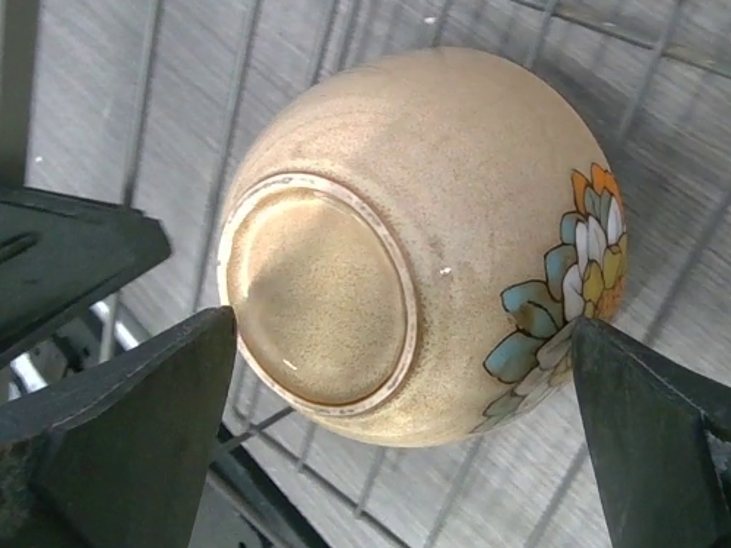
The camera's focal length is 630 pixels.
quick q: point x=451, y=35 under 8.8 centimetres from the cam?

No.

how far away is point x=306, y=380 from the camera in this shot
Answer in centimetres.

The camera is 15.3 centimetres from point x=306, y=380.

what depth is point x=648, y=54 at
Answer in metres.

Somewhere near 0.170 metres.

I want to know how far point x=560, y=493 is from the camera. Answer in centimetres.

Looks like 21.8 centimetres.

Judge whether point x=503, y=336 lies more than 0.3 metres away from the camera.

No.

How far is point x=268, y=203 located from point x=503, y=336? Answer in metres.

About 0.061 metres.

